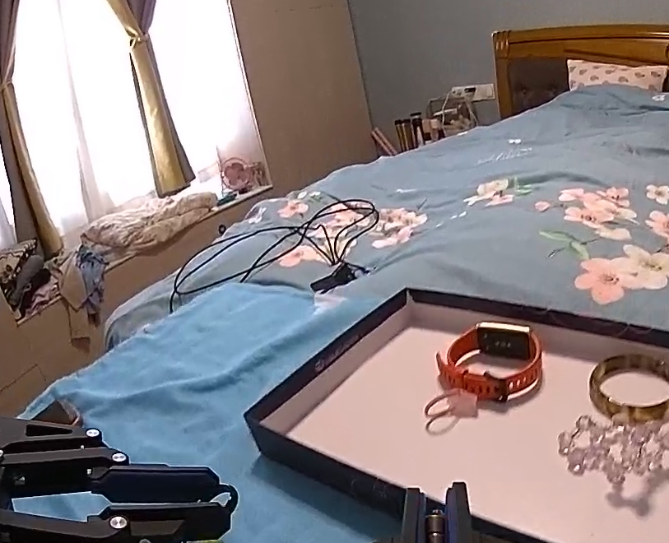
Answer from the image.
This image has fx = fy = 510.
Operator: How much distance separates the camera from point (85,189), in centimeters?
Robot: The depth is 234.8 cm.
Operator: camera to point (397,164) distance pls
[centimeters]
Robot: Maybe 143.3 cm.
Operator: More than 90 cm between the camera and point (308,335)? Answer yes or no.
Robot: no
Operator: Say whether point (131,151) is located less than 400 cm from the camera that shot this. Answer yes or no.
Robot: yes
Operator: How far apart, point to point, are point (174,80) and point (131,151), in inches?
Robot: Roughly 17.0 in.
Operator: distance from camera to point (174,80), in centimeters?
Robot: Roughly 250.8 cm from the viewpoint.
